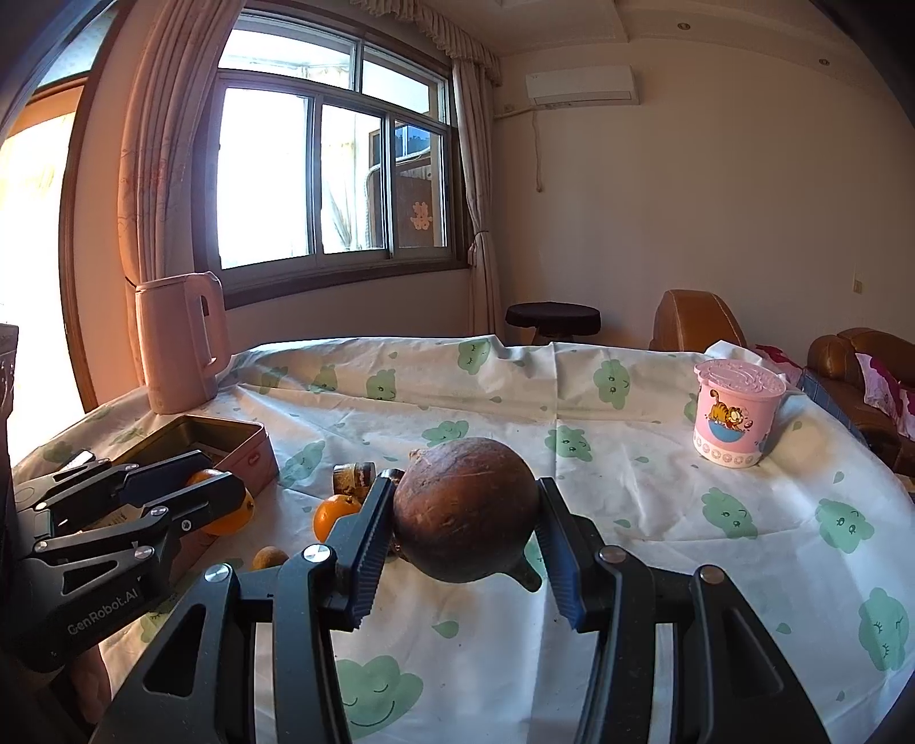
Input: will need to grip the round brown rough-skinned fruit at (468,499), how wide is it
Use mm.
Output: ~42 mm
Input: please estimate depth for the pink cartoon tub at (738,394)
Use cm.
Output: ~23.8 cm
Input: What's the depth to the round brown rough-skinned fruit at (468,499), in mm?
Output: ~90 mm
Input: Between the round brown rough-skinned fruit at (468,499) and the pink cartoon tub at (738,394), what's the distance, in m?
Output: ~0.285 m
